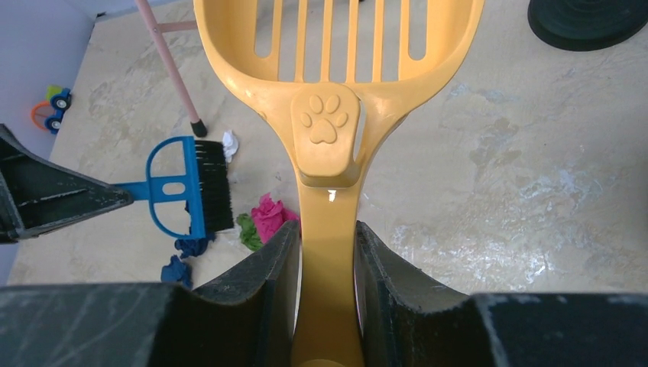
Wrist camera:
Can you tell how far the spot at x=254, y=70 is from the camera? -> 12.9 cm.
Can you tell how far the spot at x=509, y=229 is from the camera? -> 32.2 cm.
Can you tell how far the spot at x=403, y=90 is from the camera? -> 10.8 cm.
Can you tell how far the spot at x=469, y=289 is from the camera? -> 32.2 cm.
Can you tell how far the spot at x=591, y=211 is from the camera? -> 30.0 cm.
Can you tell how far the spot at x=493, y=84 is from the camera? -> 36.5 cm.
